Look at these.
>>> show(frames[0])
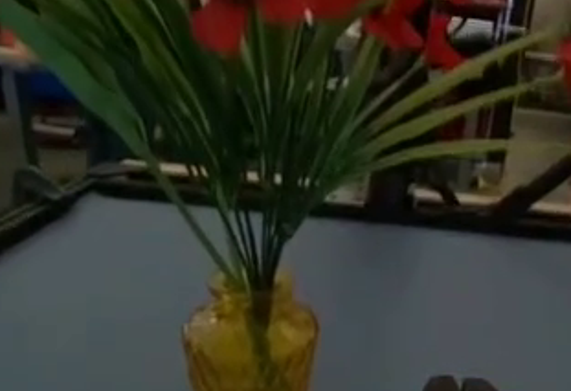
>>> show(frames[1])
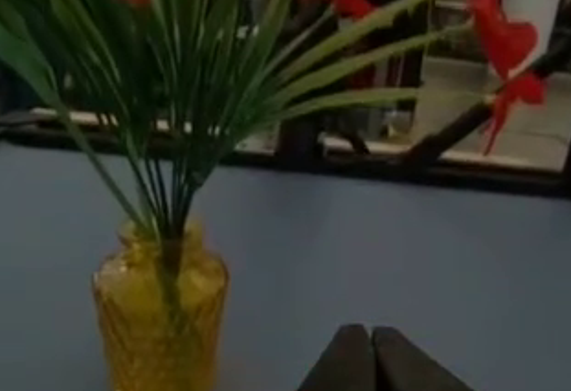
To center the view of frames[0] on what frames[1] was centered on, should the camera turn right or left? right
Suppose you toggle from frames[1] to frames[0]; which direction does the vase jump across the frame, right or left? right
